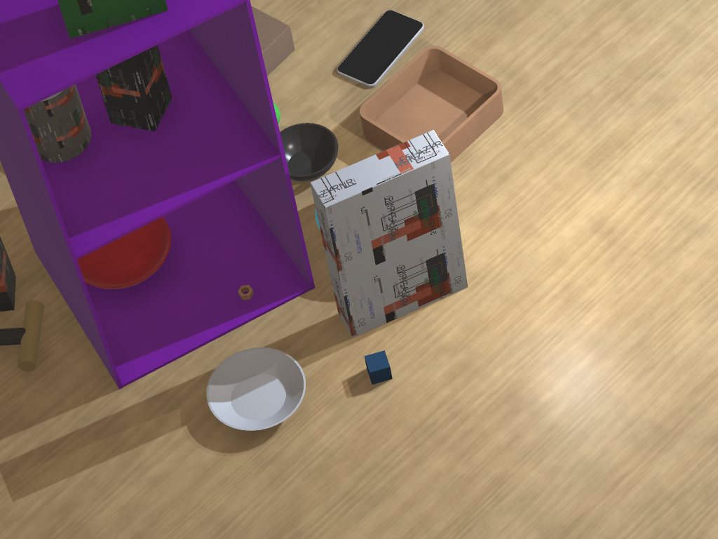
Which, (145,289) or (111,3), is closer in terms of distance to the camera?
(111,3)

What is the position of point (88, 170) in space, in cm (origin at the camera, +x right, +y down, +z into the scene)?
(-37.2, -13.7, 310.6)

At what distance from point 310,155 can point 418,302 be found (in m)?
0.35

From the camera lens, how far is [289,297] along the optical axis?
3.31 m

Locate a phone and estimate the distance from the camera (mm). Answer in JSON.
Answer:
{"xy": [380, 48], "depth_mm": 3590}

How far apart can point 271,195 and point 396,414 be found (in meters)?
0.37

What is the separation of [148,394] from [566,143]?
2.447ft

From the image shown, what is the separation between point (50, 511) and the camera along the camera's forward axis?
3.14m

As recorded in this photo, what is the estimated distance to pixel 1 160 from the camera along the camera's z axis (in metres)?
3.24

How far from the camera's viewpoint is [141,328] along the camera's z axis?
3.31m

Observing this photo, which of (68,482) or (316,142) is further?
(316,142)

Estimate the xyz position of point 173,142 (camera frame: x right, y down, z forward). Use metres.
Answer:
(-0.256, -0.175, 3.118)

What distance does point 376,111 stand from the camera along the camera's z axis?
11.461 feet

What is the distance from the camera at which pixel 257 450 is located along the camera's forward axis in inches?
124.46

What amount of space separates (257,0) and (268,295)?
24.20 inches

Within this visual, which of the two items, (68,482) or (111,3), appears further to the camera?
(68,482)

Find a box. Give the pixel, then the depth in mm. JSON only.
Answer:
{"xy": [391, 233], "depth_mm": 3124}

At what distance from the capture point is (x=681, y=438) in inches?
121.60

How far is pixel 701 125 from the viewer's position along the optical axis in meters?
3.42
